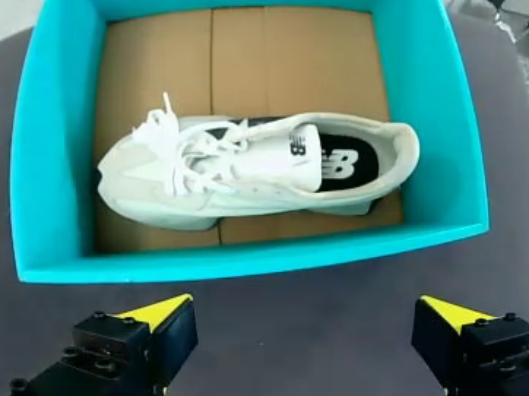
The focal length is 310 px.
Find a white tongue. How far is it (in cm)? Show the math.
Position in the image: (288, 158)
Endpoints: (228, 157), (320, 157)
Span in pixels = 320 − 228 = 92 px
Real span ≈ 7.0 cm
Depth = focal length × real span ÷ span in pixels = 310 × 7.0 ÷ 92 = 23.6 cm
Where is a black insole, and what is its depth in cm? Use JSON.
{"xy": [349, 160], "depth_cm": 27.3}
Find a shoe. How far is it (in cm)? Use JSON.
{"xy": [184, 173], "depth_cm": 22.2}
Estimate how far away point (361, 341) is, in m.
0.333
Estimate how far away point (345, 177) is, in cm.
27.4
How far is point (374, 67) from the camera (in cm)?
36.0
